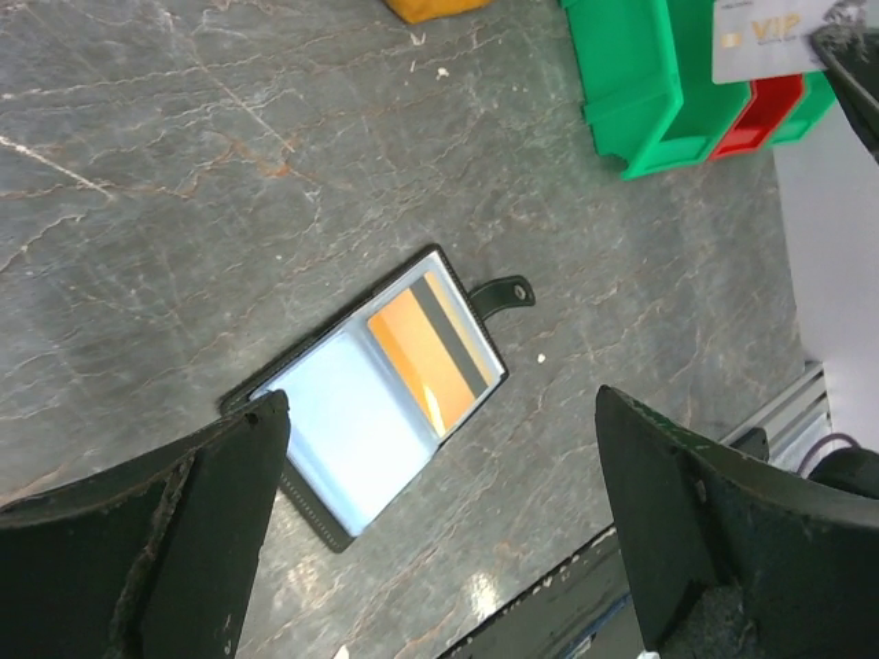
the pale credit card depth (centimetres): 35.8
the pale credit card horizontal side vs hand: right
